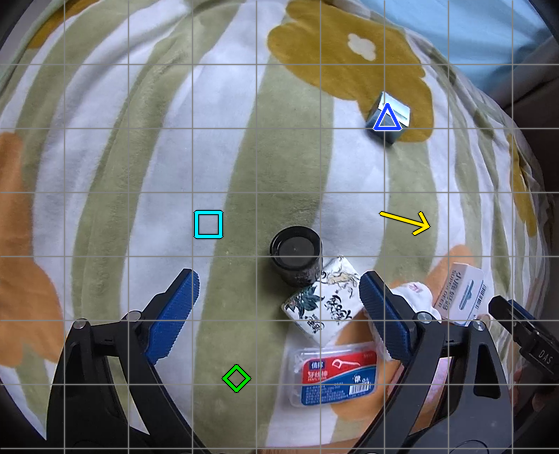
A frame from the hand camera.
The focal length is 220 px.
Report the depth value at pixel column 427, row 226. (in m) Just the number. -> 0.191
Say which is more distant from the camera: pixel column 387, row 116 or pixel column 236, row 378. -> pixel column 387, row 116
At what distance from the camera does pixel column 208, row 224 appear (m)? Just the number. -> 0.152
